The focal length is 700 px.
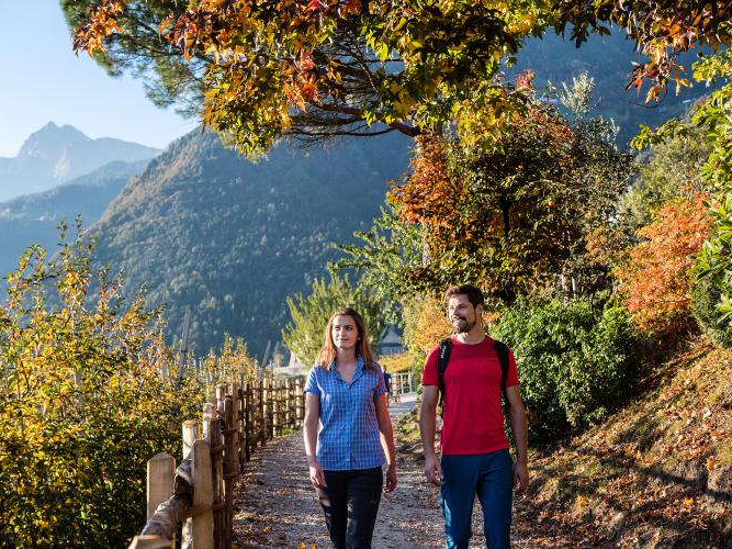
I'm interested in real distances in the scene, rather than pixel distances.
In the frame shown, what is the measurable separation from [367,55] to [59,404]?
10002 millimetres

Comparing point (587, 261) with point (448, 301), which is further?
point (587, 261)

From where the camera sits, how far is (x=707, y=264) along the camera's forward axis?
14.0 feet

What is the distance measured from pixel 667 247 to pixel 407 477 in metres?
4.67

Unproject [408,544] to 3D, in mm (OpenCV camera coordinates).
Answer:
(412, 2594, 6737)

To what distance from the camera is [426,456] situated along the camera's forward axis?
391cm

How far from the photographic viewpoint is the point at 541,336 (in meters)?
8.77

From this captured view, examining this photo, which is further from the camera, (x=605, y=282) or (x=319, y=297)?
(x=319, y=297)

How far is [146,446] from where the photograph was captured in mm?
5565

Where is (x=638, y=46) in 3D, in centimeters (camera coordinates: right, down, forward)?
(198, -166, 510)

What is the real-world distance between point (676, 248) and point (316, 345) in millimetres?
23113

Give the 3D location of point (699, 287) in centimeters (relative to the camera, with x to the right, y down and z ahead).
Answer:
(367, 14, 770)

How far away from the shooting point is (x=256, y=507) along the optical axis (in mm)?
7849

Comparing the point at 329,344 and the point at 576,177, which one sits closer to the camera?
the point at 329,344

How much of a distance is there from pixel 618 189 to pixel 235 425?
6.74 metres

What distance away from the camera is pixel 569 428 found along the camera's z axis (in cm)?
868

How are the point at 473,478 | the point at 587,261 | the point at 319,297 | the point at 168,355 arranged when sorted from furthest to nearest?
the point at 319,297 → the point at 168,355 → the point at 587,261 → the point at 473,478

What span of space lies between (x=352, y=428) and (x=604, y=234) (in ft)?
25.9

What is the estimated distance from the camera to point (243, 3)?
13.5 ft

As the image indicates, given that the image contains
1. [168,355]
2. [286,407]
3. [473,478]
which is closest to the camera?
[473,478]

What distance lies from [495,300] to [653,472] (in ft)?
17.7

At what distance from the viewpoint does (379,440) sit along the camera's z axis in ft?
12.8

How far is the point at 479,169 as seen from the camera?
10.9 metres
